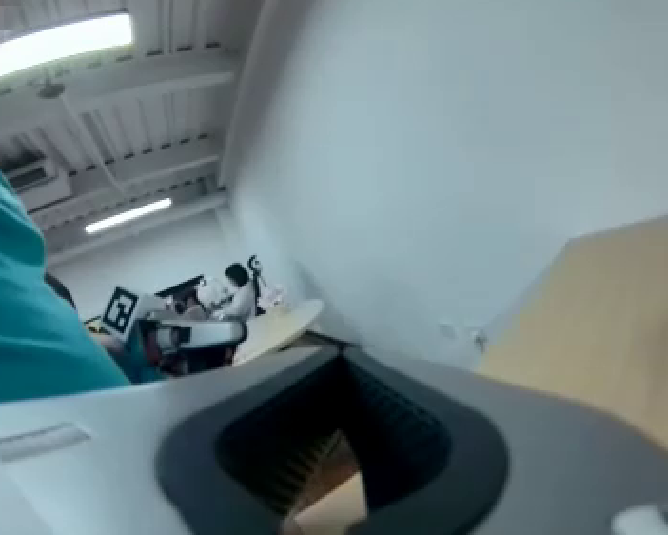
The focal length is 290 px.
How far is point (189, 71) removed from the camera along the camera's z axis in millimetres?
1781

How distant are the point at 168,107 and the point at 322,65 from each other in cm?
209.3

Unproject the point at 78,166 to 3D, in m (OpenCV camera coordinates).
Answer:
(-3.038, -1.058, 2.604)

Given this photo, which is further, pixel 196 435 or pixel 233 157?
pixel 233 157

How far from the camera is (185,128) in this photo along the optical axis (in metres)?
2.972

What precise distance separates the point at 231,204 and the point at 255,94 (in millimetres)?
2390

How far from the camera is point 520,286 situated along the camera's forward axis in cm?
101.2

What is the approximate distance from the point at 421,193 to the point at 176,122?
2.999 metres

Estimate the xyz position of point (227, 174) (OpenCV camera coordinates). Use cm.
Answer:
(-150.6, -127.1, 373.9)

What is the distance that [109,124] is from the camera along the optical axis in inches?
87.63

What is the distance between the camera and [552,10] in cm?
46.9

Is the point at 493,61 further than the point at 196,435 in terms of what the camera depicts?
Yes

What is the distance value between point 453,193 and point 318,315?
84.7 cm

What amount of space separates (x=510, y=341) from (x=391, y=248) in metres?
1.086

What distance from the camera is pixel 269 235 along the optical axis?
3.317 meters

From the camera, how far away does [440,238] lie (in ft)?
4.095

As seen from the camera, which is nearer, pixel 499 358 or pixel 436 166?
pixel 499 358

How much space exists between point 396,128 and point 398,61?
0.288 meters

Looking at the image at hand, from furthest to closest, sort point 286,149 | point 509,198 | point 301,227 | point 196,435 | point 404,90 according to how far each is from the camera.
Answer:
point 301,227, point 286,149, point 404,90, point 509,198, point 196,435

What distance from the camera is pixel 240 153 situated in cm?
296.7

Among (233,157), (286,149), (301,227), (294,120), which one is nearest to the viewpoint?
(294,120)

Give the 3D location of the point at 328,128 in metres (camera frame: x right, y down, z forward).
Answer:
(-0.035, -0.806, 1.544)

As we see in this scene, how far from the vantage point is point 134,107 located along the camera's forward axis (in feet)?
7.160
